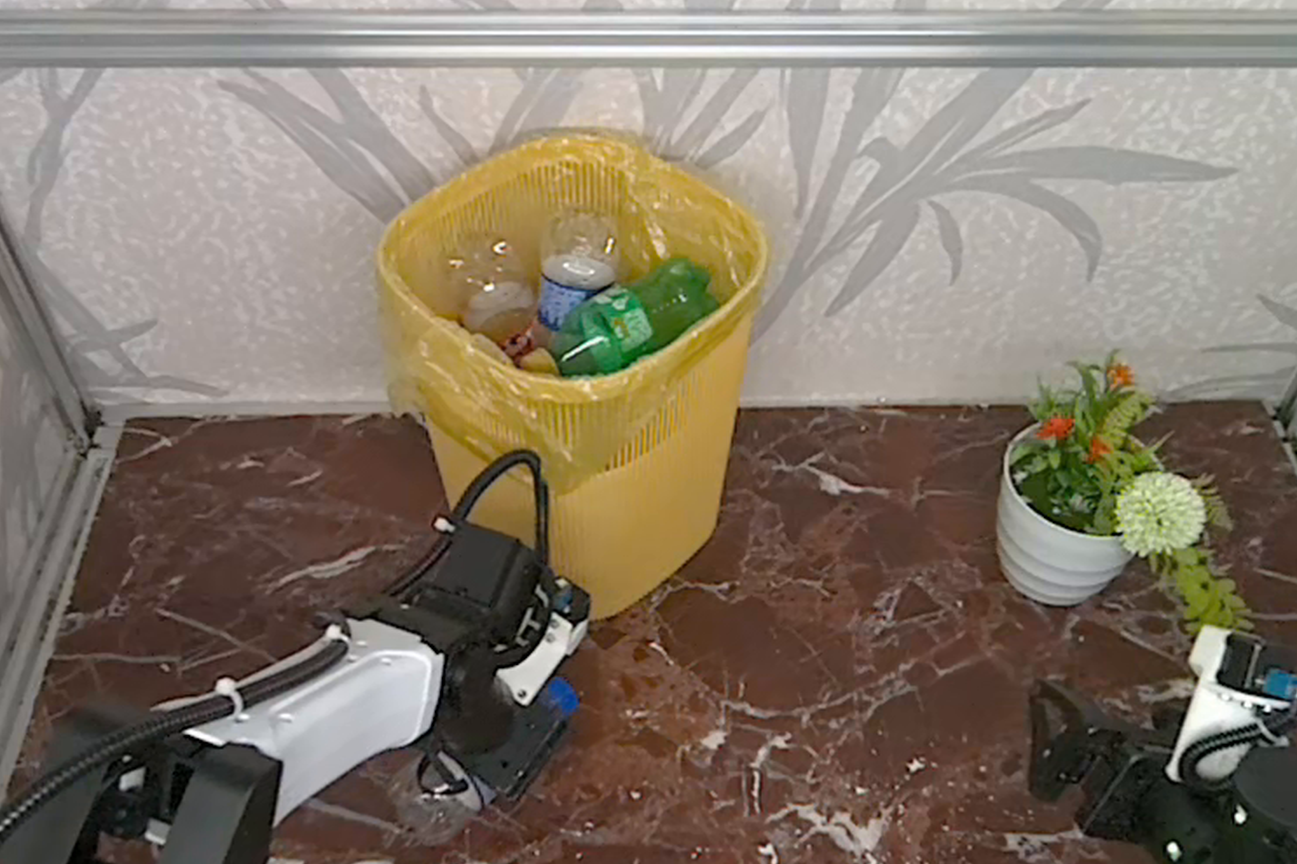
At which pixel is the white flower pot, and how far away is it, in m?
(1058, 562), 1.029 m
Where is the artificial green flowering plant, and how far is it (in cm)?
(1091, 463), 99.1 cm
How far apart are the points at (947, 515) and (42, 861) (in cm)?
84.9
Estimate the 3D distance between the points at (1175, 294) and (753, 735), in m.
0.581
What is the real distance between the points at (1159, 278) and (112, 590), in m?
0.970
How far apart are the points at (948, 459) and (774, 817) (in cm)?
41.4
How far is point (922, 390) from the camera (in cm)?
126.7
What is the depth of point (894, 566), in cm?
111.8
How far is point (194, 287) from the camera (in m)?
1.155
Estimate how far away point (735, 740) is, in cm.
101.1
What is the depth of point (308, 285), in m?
1.160
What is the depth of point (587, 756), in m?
0.999
